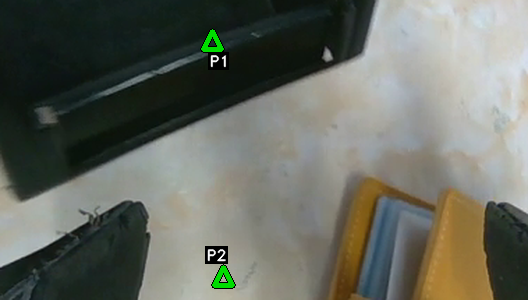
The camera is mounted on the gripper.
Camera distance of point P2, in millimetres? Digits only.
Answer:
212
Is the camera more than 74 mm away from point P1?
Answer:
yes
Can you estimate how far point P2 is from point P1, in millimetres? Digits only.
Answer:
85
